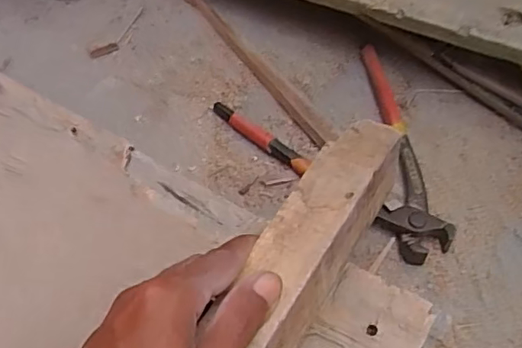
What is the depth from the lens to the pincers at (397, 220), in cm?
45.5
